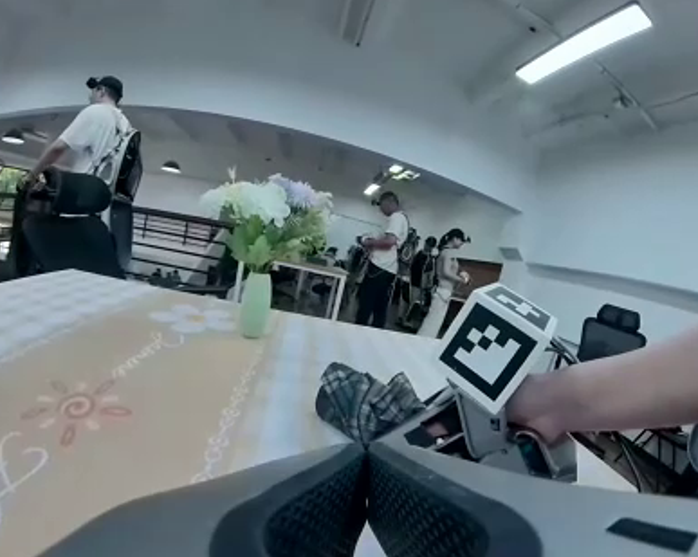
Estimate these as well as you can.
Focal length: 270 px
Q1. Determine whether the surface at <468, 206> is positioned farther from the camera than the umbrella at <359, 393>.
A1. yes

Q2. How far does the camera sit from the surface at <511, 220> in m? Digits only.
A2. 3.77

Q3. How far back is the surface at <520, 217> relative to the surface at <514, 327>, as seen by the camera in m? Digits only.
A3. 3.47

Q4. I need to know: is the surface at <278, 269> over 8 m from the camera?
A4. no

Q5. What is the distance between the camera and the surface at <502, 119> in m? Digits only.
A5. 3.35

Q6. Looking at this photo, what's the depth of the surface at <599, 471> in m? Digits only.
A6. 0.25

